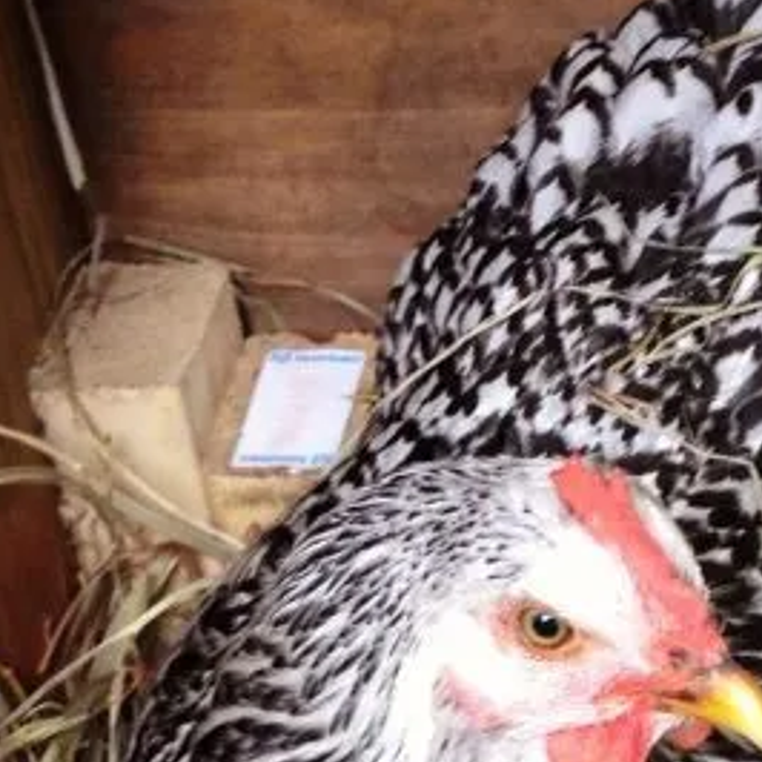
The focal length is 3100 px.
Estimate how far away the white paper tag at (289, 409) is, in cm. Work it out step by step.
Opposite edges: (229, 468), (364, 350)
Physical span ≈ 4.4 cm
Span in pixels = √((364 - 229)² + (468 - 350)²) = 179 px
Depth = focal length × physical span / span in pixels = 3100 × 4.4 / 179 = 76.2 cm
